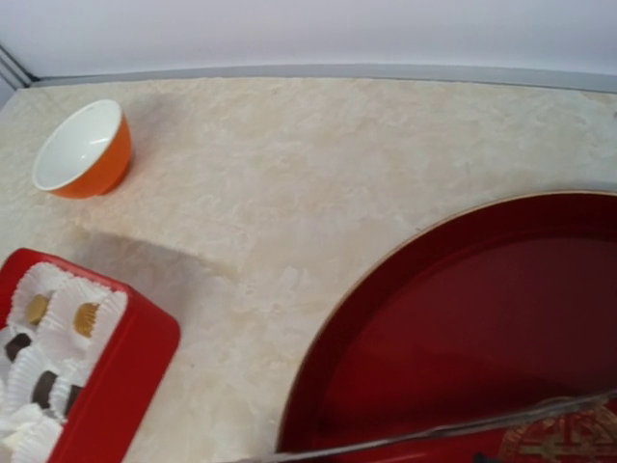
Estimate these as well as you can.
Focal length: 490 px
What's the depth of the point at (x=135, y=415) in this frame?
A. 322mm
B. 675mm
A
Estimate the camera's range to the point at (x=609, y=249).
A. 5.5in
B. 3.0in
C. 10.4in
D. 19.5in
C
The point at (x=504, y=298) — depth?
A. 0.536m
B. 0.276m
B
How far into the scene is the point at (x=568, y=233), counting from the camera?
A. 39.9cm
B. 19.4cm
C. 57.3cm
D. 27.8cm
D
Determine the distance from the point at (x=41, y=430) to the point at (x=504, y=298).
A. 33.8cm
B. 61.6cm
A
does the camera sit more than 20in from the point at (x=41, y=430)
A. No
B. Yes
A
